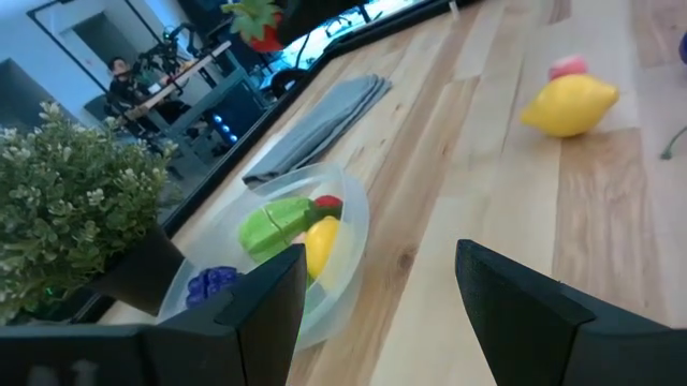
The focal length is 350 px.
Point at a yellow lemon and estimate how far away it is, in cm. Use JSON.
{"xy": [566, 110], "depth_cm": 25.0}
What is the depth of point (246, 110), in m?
3.46
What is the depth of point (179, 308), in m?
0.29
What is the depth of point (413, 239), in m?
0.27
